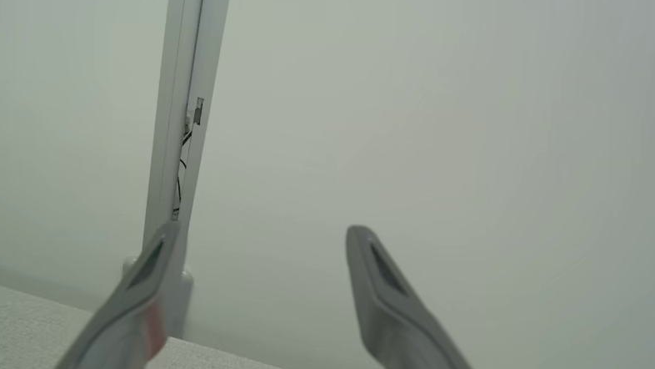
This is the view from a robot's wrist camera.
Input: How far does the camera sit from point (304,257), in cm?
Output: It's roughly 59.4 centimeters from the lens.
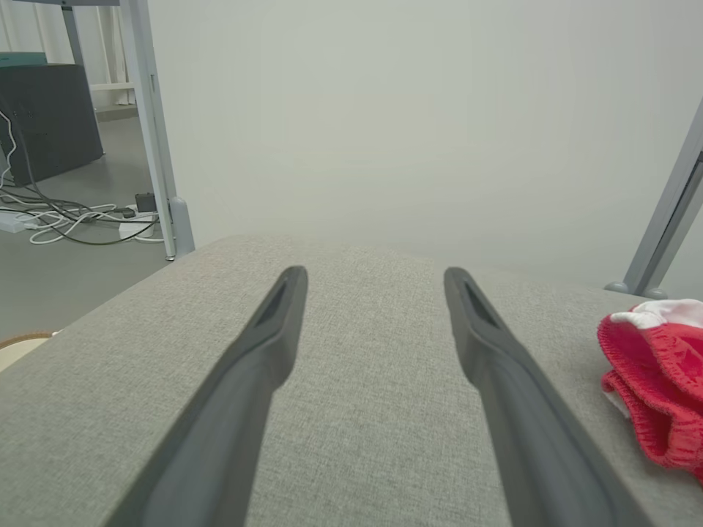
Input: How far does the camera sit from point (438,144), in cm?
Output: It's roughly 64.1 centimeters from the lens.
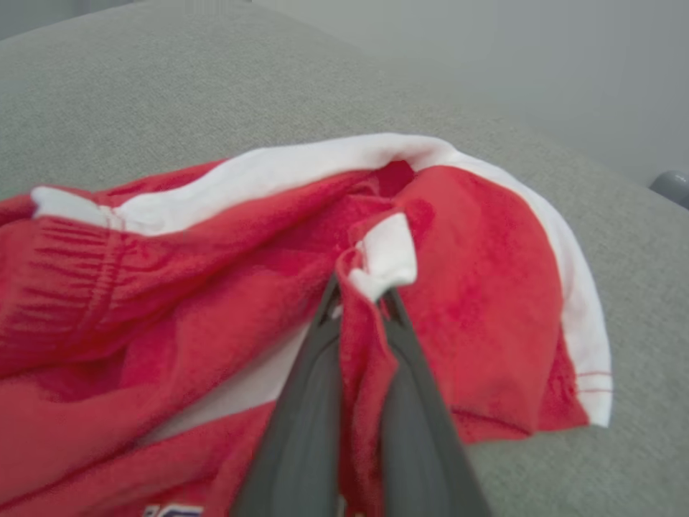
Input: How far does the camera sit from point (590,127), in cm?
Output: It's roughly 44.0 centimeters from the lens.
